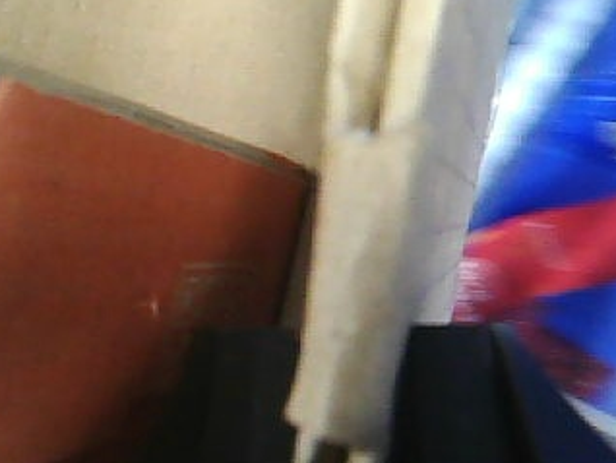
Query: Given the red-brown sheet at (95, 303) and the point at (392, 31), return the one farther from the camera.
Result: the red-brown sheet at (95, 303)
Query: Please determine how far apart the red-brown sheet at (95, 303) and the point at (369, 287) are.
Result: 3.9 centimeters
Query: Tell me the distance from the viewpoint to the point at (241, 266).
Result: 14.8 centimeters
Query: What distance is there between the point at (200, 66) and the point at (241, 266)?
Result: 13.4 centimeters
